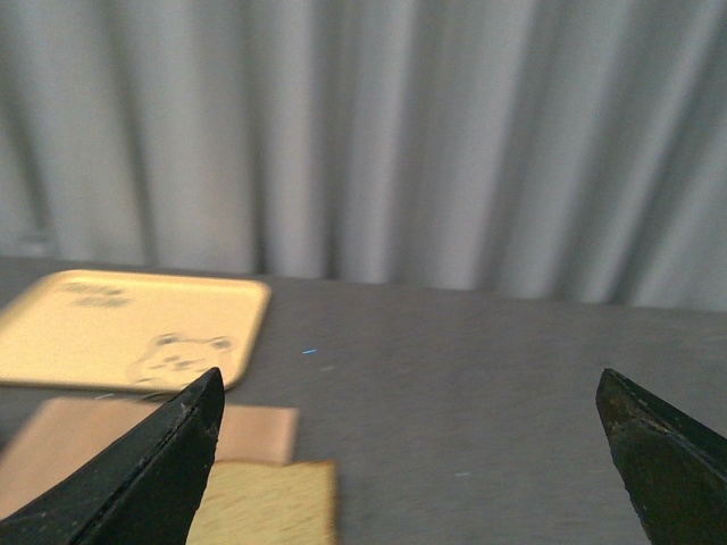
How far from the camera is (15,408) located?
0.434 metres

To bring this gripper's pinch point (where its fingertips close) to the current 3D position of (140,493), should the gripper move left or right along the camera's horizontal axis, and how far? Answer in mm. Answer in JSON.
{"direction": "left", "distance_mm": 42}

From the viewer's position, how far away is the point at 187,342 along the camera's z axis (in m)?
0.540

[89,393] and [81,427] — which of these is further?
[89,393]

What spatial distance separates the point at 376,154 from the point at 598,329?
0.406m

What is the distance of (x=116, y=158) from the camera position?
60.3 centimetres

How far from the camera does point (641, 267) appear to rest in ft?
2.314

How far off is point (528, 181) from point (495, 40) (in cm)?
20.9

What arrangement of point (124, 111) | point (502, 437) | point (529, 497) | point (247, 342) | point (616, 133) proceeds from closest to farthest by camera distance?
point (529, 497), point (502, 437), point (247, 342), point (124, 111), point (616, 133)

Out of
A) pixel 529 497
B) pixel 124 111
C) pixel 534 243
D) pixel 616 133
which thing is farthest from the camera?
pixel 534 243

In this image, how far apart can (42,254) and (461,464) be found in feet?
2.234

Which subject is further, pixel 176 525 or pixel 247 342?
pixel 247 342

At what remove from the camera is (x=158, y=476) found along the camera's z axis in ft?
0.240

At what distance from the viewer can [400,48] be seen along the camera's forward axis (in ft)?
1.849

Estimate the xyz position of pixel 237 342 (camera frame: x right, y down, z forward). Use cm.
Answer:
(-15.3, 7.8, 54.8)

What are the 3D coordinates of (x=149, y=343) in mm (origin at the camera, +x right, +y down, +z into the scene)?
(-254, 77, 532)

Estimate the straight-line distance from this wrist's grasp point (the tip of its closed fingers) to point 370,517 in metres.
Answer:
0.326

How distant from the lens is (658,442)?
0.080 metres

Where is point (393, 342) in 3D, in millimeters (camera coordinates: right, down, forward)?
(38, 82, 582)

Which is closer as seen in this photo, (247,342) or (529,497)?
(529,497)

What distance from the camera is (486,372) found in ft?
1.780

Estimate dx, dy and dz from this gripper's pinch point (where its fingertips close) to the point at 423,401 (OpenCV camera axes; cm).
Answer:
(5.6, 11.2, 39.2)

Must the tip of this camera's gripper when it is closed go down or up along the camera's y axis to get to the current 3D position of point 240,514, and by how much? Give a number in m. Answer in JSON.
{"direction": "down", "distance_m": 0.159}

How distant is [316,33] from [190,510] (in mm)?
570

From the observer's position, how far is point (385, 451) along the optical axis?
43.2 centimetres

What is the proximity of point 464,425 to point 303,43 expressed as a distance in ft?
1.567

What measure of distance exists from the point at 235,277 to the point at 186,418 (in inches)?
24.70
